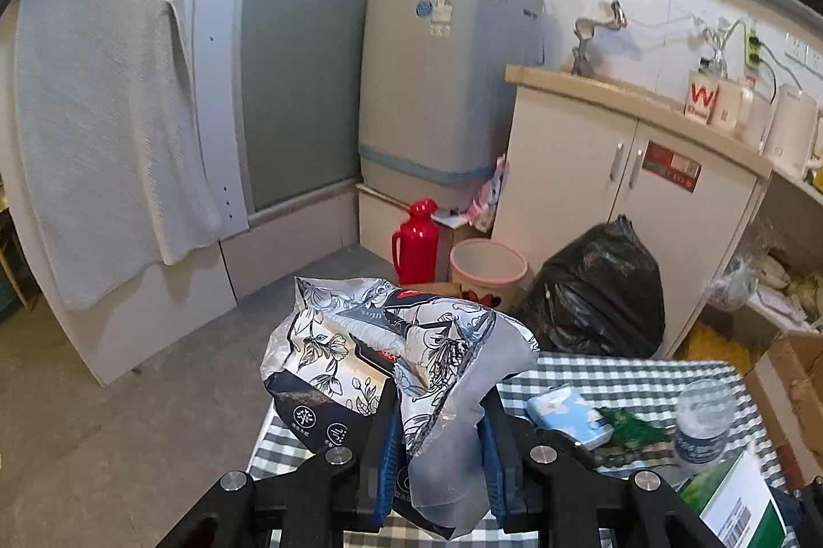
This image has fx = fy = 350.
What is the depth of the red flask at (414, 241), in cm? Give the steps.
Actual size: about 14.5 cm
Edge pixels: (391, 241), (437, 241)
Size in pixels = 437 - 391 = 46 px
Depth = focal length * actual size / size in pixels = 350 * 14.5 / 46 = 110.3 cm
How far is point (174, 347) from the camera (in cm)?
93.4
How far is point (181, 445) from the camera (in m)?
0.693
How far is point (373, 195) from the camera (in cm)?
126.0
